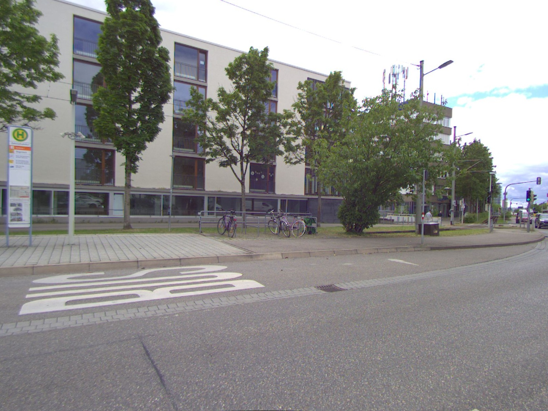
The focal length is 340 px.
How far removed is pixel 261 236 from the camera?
13.0m

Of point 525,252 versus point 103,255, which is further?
point 525,252

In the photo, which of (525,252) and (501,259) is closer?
(501,259)

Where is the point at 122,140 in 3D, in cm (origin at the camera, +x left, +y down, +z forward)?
(751, -311, 1659)

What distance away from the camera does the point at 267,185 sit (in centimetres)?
3174

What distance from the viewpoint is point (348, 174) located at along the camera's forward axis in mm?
14098

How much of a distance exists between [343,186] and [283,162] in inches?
626

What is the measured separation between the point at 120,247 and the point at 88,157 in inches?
635

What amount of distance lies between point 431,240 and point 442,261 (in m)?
4.66

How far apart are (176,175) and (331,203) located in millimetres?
14124

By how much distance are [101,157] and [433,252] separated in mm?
20800

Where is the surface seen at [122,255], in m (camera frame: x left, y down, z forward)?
(3.59, 1.14, 7.91)

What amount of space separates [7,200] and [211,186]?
18.0 meters

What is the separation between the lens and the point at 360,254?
10574mm

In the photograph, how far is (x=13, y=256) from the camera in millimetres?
7177

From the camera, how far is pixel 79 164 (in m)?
24.2

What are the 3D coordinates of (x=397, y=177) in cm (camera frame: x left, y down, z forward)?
(-531, -117, 1462)

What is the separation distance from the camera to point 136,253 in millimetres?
8241

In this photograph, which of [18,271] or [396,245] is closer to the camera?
[18,271]

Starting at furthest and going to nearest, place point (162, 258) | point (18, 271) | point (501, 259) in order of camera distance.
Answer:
1. point (501, 259)
2. point (162, 258)
3. point (18, 271)

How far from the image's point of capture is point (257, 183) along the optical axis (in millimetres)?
32071

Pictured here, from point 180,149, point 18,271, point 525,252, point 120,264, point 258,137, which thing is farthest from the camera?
point 180,149

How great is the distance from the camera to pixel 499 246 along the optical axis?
48.9 ft
